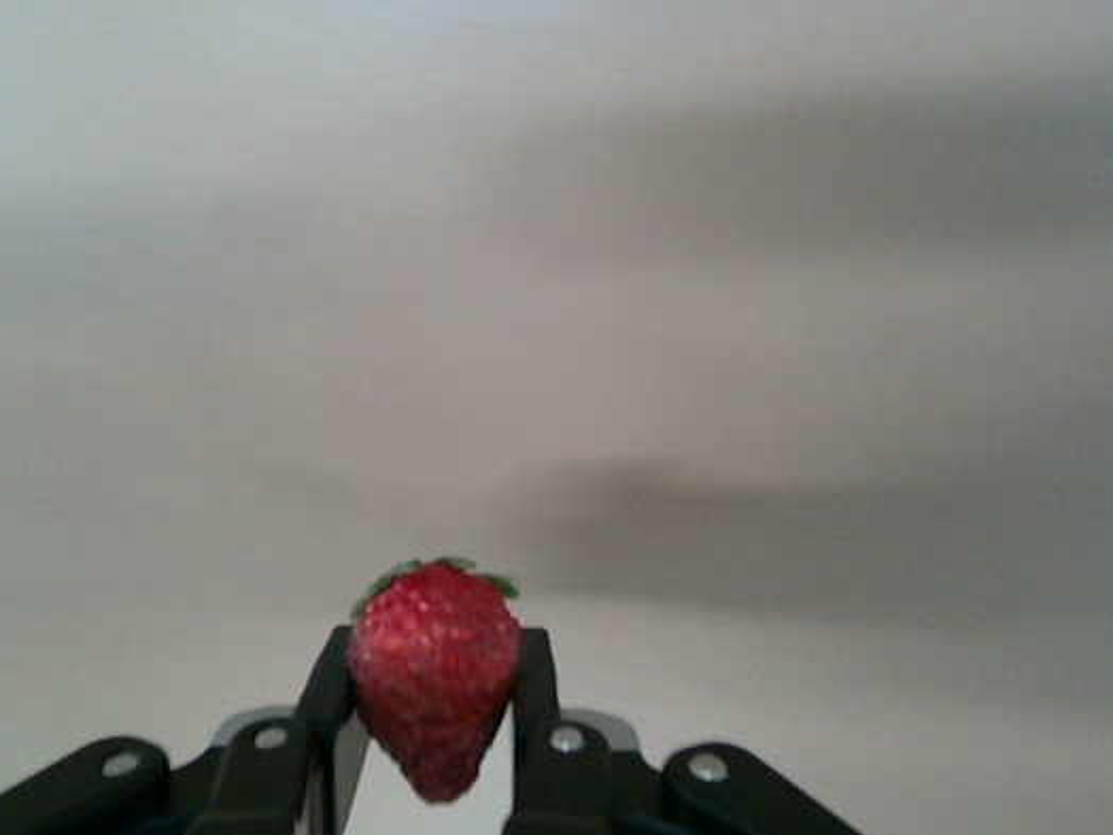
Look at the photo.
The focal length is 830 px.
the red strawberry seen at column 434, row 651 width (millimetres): 28
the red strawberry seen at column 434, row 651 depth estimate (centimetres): 13.6
